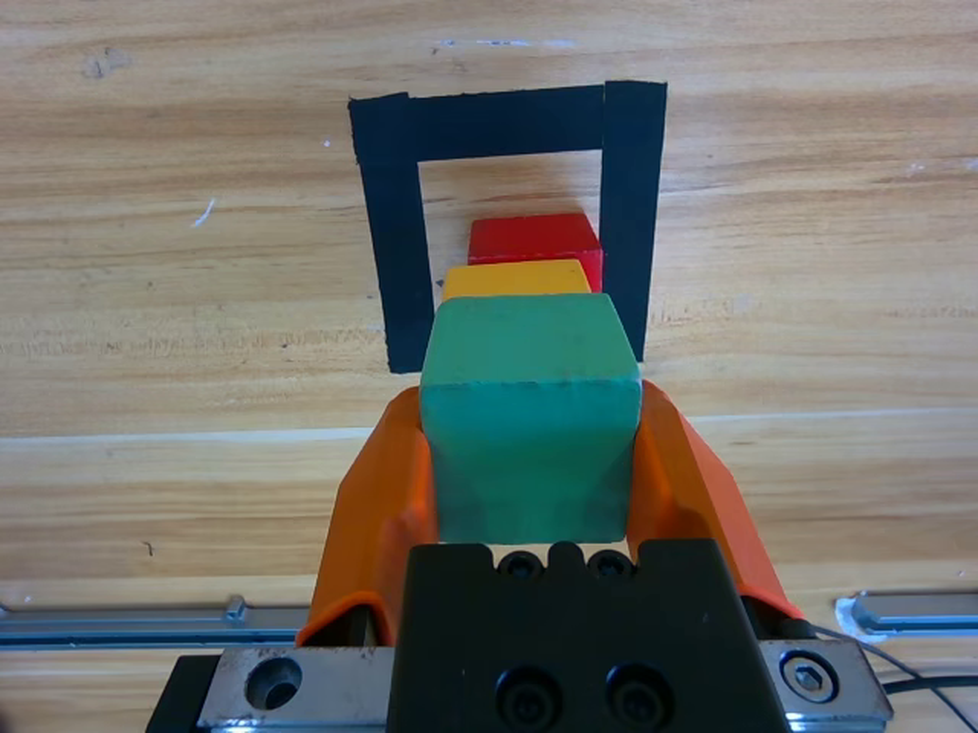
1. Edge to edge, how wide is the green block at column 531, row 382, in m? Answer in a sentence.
To grasp the green block at column 531, row 382, the gripper must open about 0.040m.
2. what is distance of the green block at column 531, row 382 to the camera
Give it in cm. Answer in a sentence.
Relative to the camera, the green block at column 531, row 382 sits at a depth of 11.0cm.
